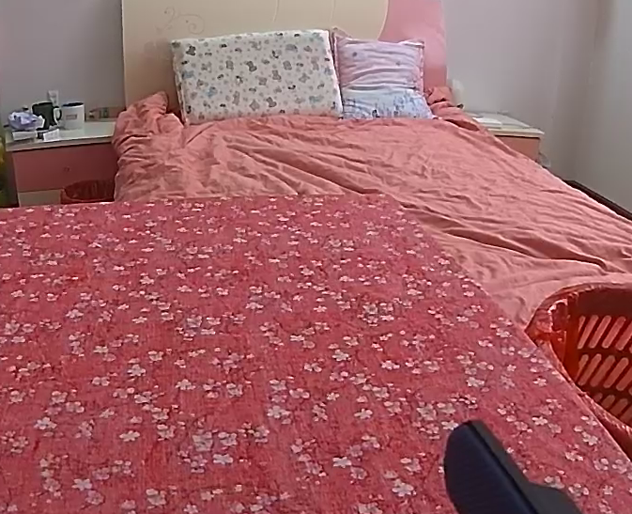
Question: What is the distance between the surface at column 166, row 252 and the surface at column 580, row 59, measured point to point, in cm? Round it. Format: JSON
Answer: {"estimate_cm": 314}

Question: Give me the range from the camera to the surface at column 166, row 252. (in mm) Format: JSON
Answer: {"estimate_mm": 541}

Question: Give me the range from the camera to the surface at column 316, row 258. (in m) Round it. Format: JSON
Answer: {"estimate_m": 0.55}

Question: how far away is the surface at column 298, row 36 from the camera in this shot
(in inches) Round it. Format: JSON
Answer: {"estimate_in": 89}

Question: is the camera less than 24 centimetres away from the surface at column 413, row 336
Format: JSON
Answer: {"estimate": false}

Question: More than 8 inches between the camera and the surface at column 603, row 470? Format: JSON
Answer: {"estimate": true}

